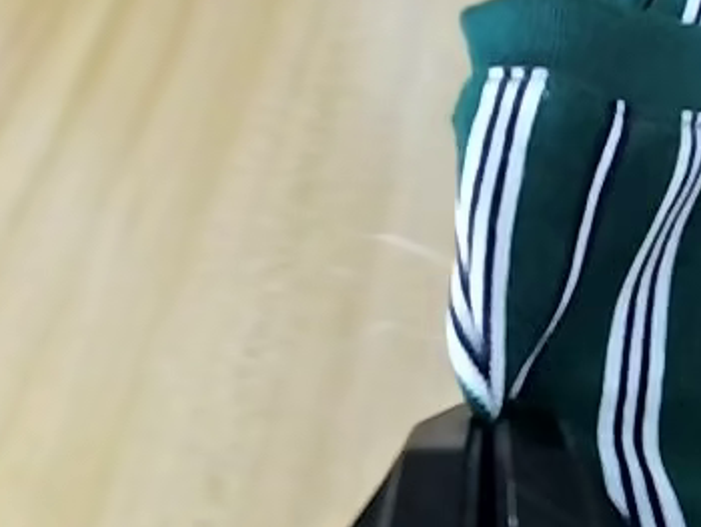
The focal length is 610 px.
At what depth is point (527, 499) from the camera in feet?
0.20

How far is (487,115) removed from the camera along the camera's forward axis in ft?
0.36

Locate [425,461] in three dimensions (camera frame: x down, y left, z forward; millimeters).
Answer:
(24, -9, 72)

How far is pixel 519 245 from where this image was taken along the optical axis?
0.320 feet

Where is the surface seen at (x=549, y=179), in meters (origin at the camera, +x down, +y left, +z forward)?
(-0.014, -0.034, 0.104)

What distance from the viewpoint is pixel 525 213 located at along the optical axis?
0.10 meters

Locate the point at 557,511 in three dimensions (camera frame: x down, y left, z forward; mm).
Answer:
(27, -22, 60)

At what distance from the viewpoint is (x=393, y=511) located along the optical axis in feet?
0.21

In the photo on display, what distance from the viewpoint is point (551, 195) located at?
4.06 inches

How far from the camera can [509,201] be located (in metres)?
0.10

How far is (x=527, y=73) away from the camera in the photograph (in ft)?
0.38

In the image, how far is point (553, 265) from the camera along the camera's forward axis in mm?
98
